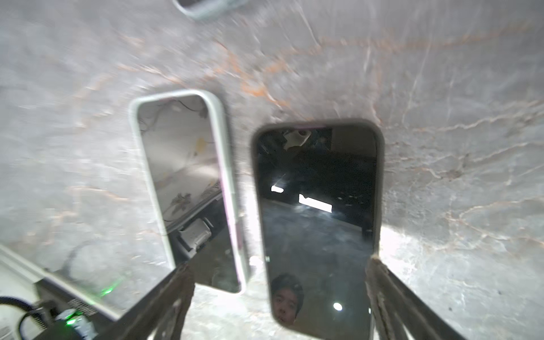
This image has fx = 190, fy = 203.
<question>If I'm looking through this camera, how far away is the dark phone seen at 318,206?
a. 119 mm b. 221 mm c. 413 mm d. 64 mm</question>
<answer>a</answer>
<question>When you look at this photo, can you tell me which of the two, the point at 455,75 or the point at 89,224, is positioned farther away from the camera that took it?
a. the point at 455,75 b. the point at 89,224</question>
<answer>b</answer>
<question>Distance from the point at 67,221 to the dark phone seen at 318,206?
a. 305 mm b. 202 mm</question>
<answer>a</answer>
